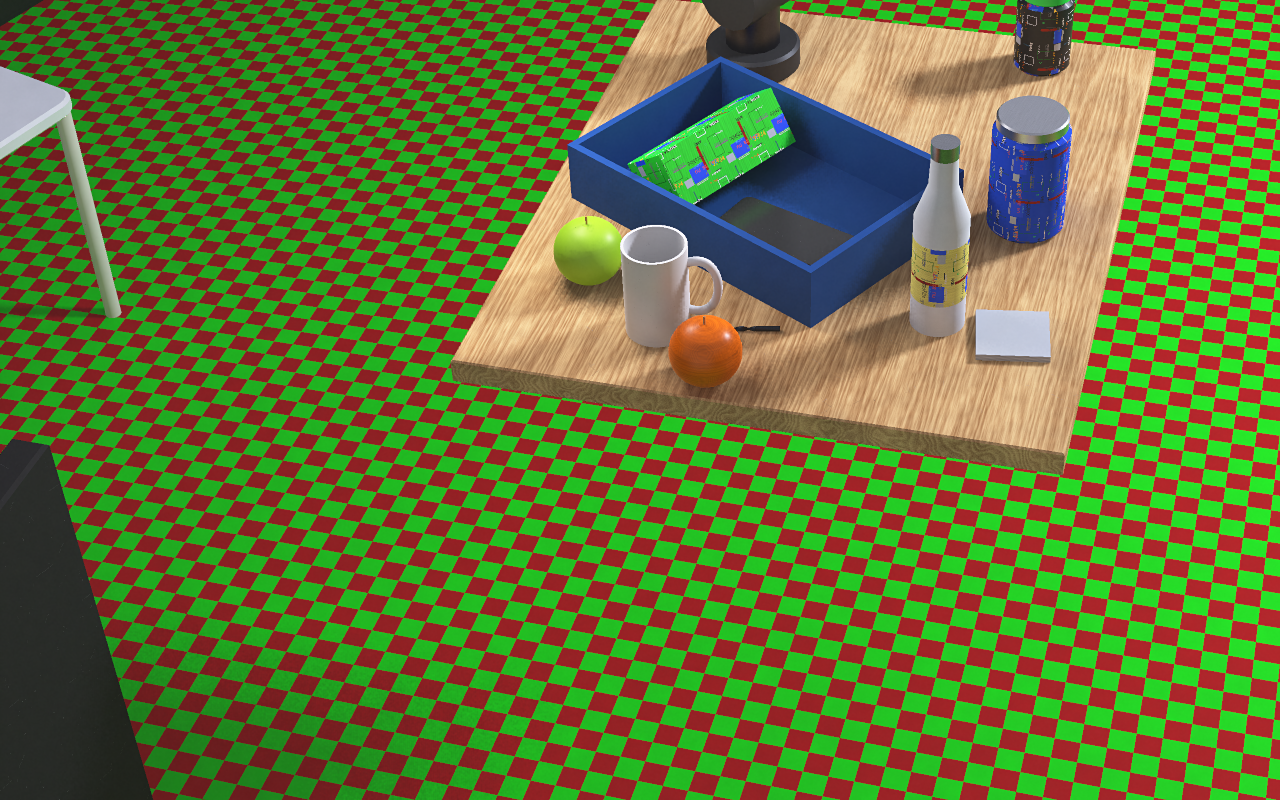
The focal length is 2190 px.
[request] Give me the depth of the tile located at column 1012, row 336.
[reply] 2.35 m
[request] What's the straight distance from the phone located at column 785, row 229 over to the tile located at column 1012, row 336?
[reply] 0.31 m
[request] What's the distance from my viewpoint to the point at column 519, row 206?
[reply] 4.20 m
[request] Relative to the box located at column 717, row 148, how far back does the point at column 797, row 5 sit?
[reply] 2.20 m
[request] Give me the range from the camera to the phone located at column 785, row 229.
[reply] 2.52 m
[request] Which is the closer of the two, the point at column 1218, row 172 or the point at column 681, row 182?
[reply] the point at column 681, row 182
